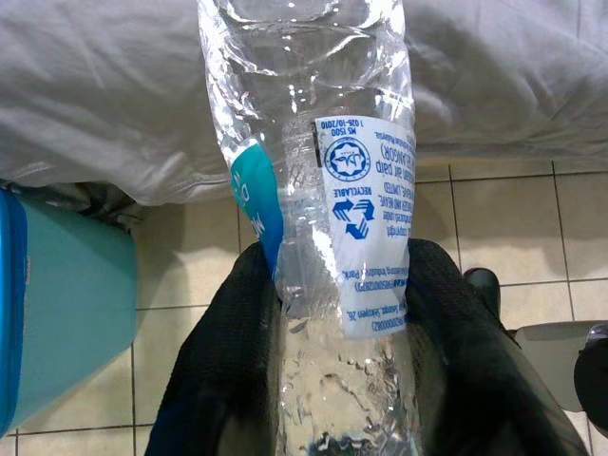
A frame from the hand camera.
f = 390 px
**Does the surface at (252, 24) or the surface at (45, 165) sit farther from the camera?**
The surface at (45, 165).

**Does the surface at (522, 28) or the surface at (403, 303) sit farther from the camera?**
The surface at (522, 28).

**please estimate depth for the surface at (404, 288)
Measure in inches. Spell it out.**
Three inches.

**Estimate the camera's range to the surface at (397, 314). Measure in inches. Spell it out.**
Three inches.

**Please estimate how far the surface at (45, 165) lies from the surface at (404, 288). Measure in inches. Spell it out.**
Fourteen inches.

**At what distance from the camera does the surface at (402, 271) appear? Measure in inches. Spell it out.**
Three inches.

**Please estimate how far the surface at (397, 314) lies from the surface at (522, 28). Measure in inches. Spell it out.**
Nine inches.

